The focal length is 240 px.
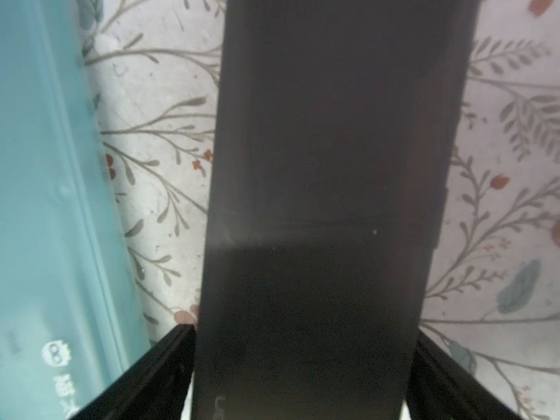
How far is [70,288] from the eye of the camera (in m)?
0.094

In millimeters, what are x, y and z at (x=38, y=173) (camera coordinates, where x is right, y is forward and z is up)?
(-90, 94, 13)

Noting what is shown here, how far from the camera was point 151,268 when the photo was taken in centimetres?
10.7

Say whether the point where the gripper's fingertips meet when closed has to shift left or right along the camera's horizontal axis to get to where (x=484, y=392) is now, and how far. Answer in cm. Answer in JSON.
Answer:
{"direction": "right", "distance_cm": 4.8}

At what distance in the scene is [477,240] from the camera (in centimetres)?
8.9

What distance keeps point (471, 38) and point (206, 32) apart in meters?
0.099

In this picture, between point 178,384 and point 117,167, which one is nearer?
point 178,384

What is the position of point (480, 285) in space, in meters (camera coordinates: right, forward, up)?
(0.082, 0.091, -0.029)

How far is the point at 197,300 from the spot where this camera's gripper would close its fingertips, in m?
0.046

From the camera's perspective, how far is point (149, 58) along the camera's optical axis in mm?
97

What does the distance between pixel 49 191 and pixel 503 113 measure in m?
0.174

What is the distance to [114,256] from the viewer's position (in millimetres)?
99

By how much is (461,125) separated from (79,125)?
14.7 centimetres

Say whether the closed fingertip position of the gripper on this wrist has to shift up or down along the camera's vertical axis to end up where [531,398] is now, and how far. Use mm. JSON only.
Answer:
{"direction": "down", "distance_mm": 25}

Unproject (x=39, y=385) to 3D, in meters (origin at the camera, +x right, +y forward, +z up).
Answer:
(-0.090, 0.095, -0.061)

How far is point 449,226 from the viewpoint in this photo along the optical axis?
3.55 inches

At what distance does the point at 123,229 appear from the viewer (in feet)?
0.350

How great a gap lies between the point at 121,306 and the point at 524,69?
0.176 meters

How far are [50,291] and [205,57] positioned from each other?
102mm

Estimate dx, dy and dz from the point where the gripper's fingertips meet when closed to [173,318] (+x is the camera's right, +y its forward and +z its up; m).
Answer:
(-0.054, 0.013, 0.005)

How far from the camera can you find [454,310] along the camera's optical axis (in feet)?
0.306

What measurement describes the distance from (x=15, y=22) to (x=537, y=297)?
0.735 ft

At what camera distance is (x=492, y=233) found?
0.290 feet

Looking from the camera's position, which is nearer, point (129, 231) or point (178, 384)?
point (178, 384)
